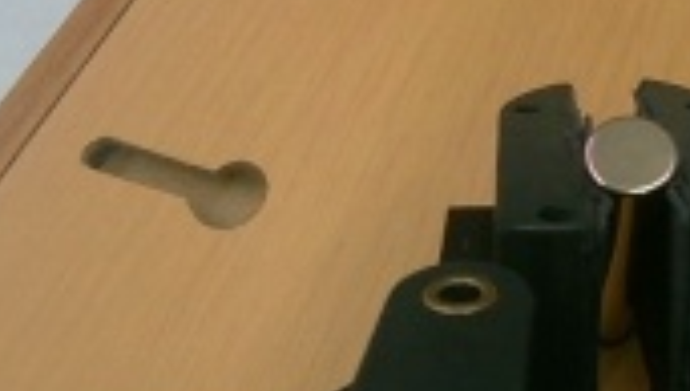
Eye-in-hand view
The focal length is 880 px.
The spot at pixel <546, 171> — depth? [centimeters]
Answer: 8 centimeters
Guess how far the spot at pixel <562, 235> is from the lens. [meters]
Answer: 0.07 meters
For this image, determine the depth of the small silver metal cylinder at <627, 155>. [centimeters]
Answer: 8 centimeters
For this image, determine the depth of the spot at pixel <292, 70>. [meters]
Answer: 0.14 meters
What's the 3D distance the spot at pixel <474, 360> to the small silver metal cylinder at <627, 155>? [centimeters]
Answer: 3 centimeters
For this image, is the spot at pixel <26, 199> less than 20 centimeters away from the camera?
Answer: yes
